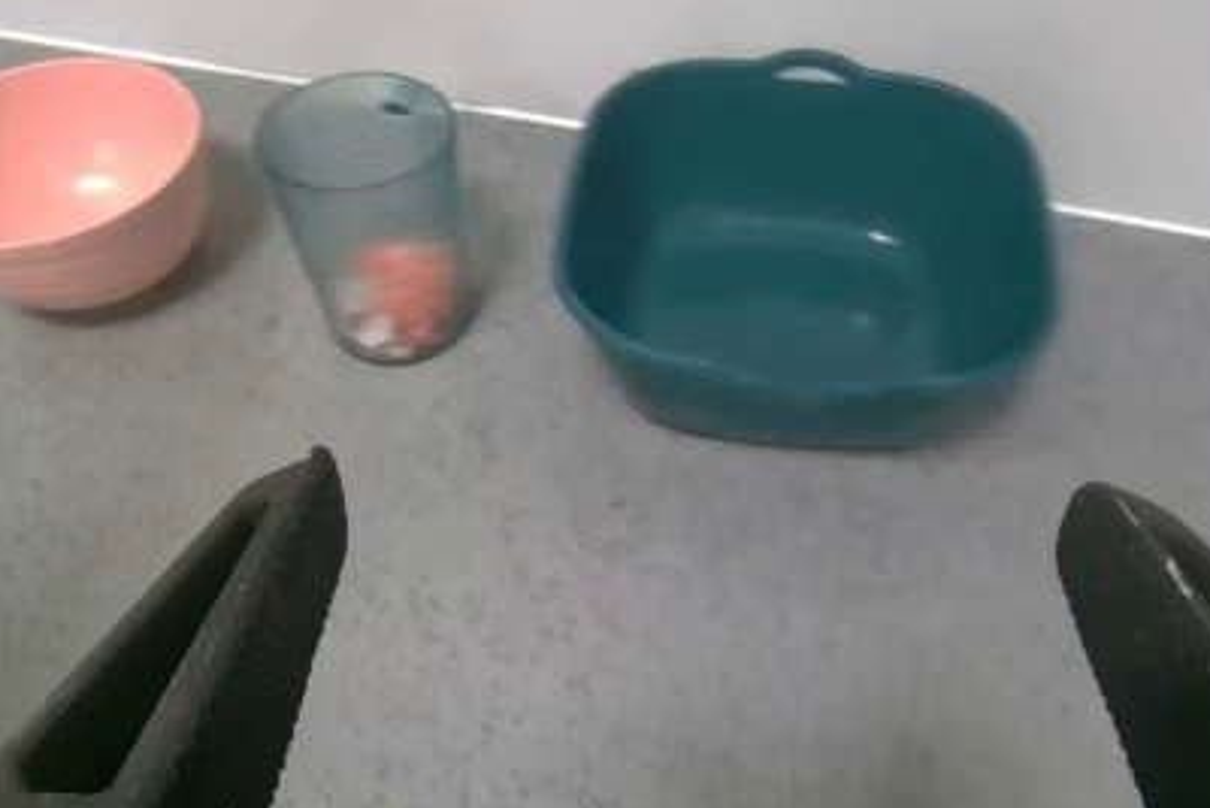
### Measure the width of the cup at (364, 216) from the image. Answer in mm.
74 mm

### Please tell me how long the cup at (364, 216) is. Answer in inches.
5 in

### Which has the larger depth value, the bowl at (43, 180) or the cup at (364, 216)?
The bowl

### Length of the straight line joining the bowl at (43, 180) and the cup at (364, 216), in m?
0.23 m

